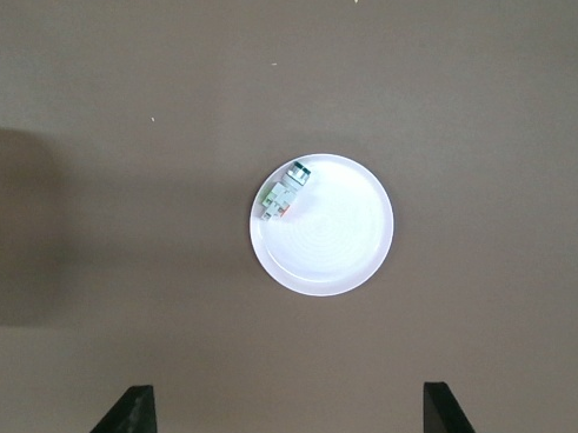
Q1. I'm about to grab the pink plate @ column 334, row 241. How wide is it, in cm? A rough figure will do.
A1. The real width of the pink plate @ column 334, row 241 is roughly 19 centimeters.

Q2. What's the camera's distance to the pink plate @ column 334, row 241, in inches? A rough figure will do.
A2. In camera coordinates, the pink plate @ column 334, row 241 has a depth of 24 inches.

